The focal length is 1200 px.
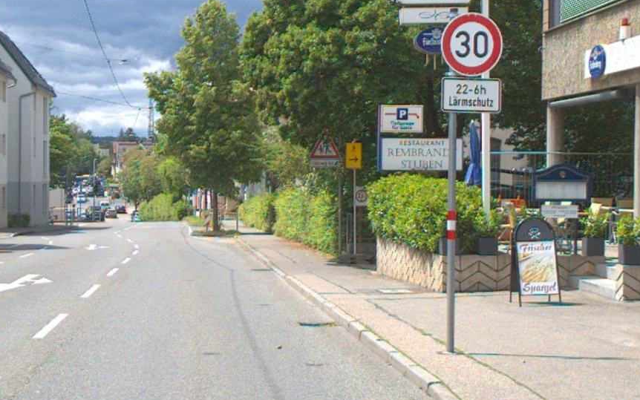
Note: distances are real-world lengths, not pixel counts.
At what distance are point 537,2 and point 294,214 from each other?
18266mm

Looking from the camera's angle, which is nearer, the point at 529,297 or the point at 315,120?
the point at 529,297

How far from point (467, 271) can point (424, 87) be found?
1330 centimetres

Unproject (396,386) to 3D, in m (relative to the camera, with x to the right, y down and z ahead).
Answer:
(0.67, 1.57, 10.68)

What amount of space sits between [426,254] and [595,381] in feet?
34.1

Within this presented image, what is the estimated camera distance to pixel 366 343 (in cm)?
1389

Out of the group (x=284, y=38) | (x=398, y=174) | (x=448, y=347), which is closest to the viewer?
(x=448, y=347)

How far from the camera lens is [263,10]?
31.0 metres

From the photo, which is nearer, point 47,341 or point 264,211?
point 47,341

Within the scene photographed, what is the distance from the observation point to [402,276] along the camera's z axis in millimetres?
23607

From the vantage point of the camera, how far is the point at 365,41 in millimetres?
27459

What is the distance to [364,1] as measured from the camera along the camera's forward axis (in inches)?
1115

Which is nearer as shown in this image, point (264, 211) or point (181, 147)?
point (181, 147)

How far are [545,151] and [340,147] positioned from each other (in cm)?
537

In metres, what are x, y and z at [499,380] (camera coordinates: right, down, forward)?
(1.50, 1.45, 10.23)

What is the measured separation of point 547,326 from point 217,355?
14.0 feet

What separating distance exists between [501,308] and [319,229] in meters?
19.0

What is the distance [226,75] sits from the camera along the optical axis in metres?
59.4

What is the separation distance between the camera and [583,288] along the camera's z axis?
19214mm

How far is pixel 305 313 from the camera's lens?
17558mm

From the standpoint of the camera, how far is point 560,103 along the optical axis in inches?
1007

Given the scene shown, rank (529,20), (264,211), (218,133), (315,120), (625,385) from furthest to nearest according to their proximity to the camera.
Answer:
(264,211), (218,133), (315,120), (529,20), (625,385)

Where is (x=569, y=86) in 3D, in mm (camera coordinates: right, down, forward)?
(5087, -2208, 24957)
